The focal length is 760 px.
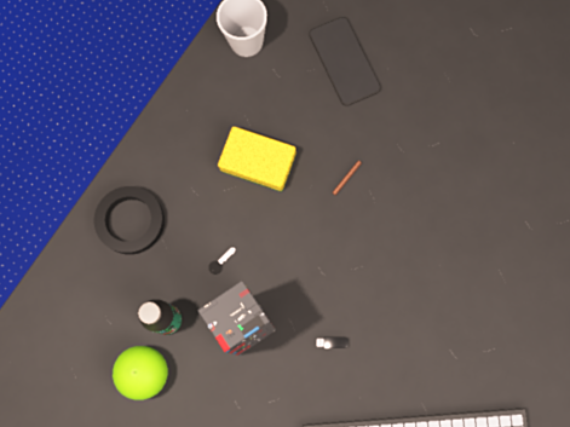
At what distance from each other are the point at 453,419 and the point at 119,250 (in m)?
0.603

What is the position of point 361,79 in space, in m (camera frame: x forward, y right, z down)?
(1.320, 0.133, -0.234)

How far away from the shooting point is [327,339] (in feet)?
4.034

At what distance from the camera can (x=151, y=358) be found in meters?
1.176

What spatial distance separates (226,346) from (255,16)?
587 millimetres

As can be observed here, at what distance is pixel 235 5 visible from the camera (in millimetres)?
1286

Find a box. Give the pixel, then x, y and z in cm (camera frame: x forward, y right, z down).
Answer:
(236, 319), at (104.4, -6.6, 14.6)

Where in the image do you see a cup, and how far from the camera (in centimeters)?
[242, 23], 134.0 centimeters

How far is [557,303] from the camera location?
1.236 m

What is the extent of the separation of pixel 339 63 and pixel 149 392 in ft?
2.088

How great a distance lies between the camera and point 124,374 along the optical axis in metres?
1.163

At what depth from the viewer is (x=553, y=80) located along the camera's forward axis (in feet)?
4.320

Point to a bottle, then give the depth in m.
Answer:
(160, 317), 1.123 m

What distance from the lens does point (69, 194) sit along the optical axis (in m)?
2.042

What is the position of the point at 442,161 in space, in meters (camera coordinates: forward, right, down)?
(1.293, 0.271, -0.090)

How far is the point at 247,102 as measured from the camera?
4.352ft
